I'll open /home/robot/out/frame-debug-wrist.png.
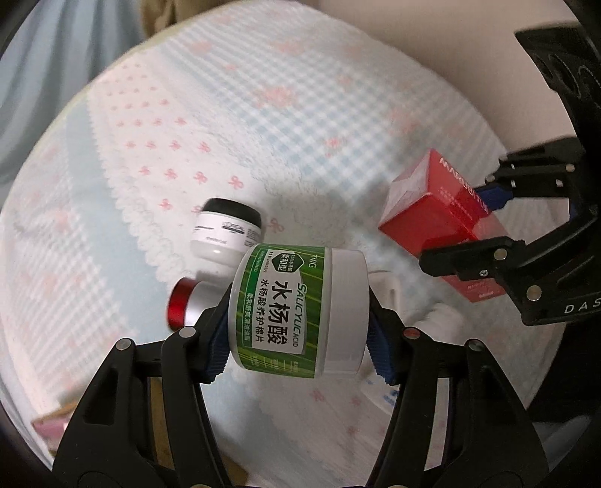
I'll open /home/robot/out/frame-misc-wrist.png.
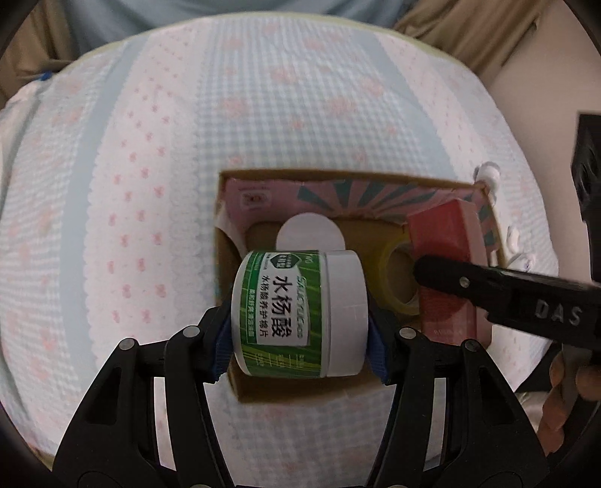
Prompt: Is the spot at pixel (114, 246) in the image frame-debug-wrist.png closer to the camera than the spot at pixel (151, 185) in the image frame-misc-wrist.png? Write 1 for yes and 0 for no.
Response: 1

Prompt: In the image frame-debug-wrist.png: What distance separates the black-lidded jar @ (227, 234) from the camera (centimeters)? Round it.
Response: roughly 19cm

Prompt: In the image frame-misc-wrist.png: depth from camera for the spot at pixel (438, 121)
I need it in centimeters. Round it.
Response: roughly 42cm

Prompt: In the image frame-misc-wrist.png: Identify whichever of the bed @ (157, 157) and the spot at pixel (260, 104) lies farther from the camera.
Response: the spot at pixel (260, 104)

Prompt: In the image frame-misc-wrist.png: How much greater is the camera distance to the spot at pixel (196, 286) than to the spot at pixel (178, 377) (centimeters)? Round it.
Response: roughly 19cm

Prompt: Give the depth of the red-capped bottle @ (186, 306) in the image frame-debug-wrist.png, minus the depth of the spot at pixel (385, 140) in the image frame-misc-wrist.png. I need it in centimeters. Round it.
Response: -20cm

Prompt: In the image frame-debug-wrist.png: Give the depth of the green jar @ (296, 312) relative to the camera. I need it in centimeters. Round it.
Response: roughly 9cm

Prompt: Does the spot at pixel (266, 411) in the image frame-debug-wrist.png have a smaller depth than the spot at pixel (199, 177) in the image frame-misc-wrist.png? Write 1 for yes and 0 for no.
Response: 1

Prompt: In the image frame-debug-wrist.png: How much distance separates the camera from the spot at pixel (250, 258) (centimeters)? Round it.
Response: roughly 11cm

